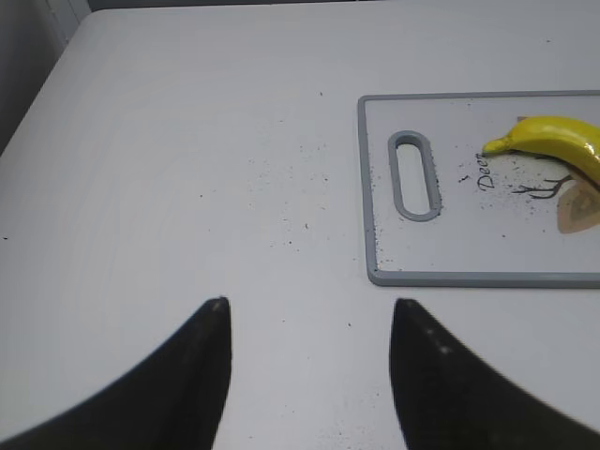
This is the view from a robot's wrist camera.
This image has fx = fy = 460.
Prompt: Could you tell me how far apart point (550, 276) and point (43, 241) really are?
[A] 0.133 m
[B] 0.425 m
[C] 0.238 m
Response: B

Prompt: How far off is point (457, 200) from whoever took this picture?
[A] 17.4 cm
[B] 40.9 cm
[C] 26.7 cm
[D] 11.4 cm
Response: B

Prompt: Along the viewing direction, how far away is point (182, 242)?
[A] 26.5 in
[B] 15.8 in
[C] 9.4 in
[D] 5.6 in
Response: B

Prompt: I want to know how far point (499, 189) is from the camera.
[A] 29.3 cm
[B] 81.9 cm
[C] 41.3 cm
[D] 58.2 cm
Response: C

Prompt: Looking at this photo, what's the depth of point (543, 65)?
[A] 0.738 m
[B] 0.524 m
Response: B

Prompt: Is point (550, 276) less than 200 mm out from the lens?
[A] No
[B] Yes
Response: A

